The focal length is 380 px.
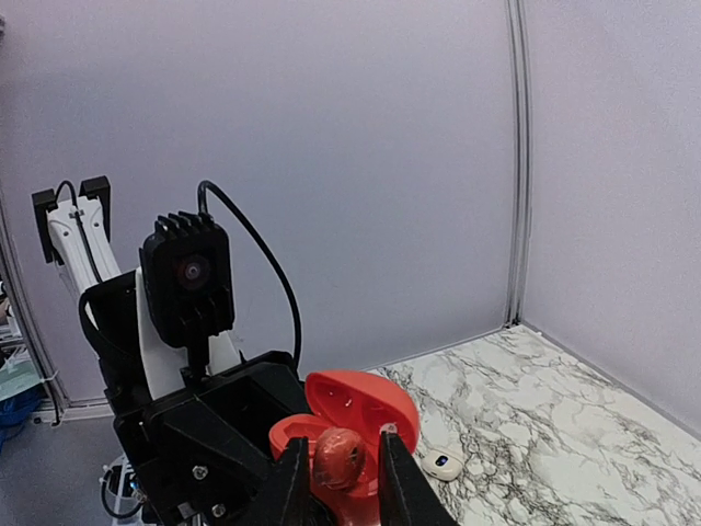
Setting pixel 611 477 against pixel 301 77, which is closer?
pixel 611 477

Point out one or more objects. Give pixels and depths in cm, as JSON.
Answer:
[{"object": "earbud", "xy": [443, 465], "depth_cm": 43.8}]

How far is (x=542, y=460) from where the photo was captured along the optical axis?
1.402 feet

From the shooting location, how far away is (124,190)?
1.757 ft

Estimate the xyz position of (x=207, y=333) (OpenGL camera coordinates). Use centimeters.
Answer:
(-5.9, -3.2, -15.7)

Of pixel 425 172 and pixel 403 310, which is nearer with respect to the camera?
pixel 425 172

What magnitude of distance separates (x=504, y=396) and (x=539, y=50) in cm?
69.1

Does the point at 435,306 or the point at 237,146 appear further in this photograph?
the point at 435,306

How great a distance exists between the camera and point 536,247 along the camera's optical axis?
2.559 ft

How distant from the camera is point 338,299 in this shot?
0.711 m

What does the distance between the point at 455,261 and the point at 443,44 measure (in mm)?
449

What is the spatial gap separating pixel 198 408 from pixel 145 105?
54.2 centimetres

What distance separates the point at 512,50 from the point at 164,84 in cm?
71.1

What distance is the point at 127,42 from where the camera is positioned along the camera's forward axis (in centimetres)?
46.8

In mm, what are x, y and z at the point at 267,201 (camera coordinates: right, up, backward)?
(-123, 100, -620)

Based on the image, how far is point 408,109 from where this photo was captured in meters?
0.656

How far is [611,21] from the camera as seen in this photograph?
1.473 feet

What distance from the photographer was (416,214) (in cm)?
71.9
